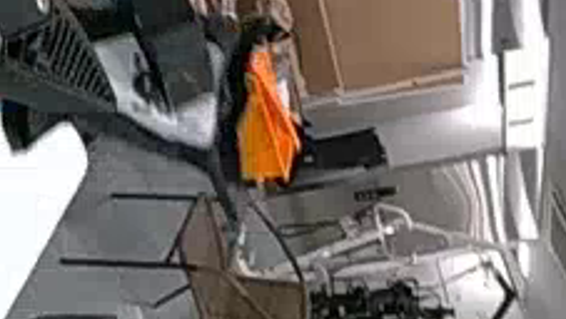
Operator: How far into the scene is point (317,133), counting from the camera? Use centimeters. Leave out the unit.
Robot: 541.8
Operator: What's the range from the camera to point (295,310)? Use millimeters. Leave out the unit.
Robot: 2139
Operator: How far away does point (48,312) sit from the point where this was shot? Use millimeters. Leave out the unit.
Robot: 1833
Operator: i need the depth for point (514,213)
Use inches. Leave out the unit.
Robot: 210.3
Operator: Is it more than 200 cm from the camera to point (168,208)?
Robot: yep
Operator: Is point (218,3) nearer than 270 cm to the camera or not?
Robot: yep
